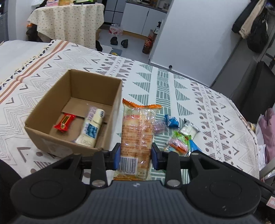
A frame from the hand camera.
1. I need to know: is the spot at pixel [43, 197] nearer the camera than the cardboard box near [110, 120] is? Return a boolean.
True
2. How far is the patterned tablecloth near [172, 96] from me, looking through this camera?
0.489 m.
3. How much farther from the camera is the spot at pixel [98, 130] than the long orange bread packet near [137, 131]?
0.142 m.
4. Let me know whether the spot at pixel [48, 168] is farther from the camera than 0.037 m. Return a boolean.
True
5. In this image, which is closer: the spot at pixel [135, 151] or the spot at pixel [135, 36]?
The spot at pixel [135, 151].
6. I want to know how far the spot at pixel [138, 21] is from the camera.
2.094 m.
